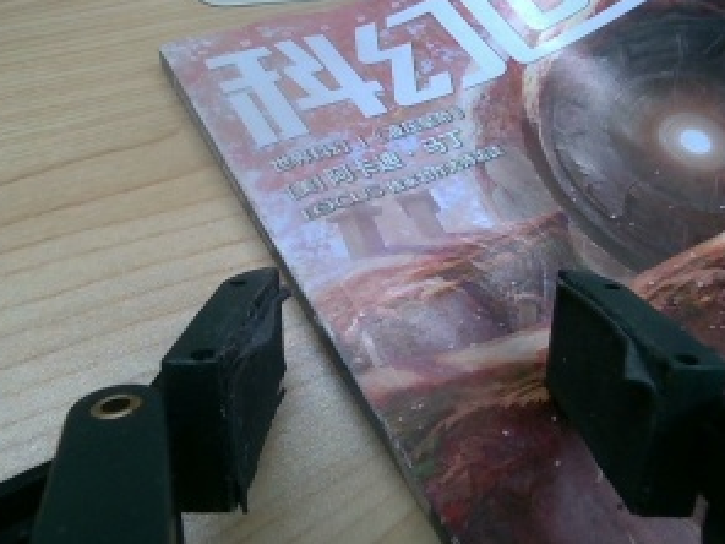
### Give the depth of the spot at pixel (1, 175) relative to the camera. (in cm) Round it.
13 cm

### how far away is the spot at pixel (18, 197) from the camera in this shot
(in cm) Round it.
13 cm

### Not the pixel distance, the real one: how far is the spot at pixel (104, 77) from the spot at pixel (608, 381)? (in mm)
156 mm

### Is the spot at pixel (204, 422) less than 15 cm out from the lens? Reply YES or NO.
YES

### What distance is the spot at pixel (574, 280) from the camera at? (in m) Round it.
0.09 m

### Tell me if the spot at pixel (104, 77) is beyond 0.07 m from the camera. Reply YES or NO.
YES

